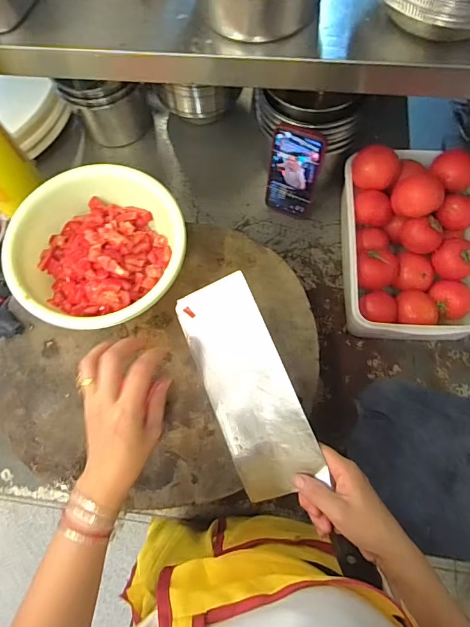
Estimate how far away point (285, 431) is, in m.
0.422
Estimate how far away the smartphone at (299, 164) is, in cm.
65.5
